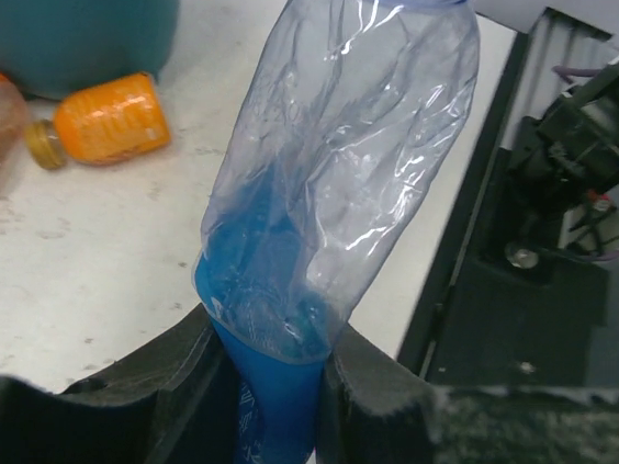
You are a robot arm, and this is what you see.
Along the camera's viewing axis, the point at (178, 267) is 39.7 centimeters out.
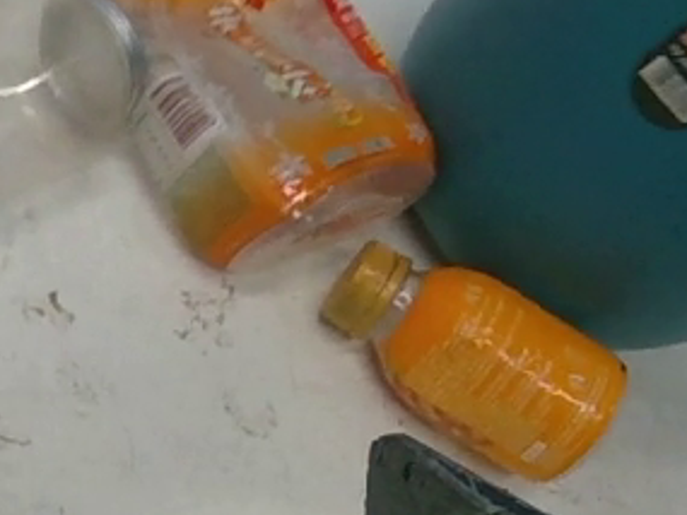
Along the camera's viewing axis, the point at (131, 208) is 43.8 centimeters out.
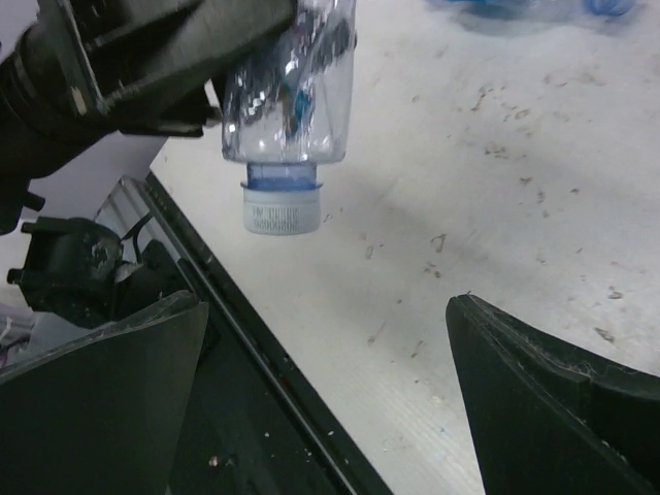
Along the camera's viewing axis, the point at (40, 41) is 20.0 centimeters out.
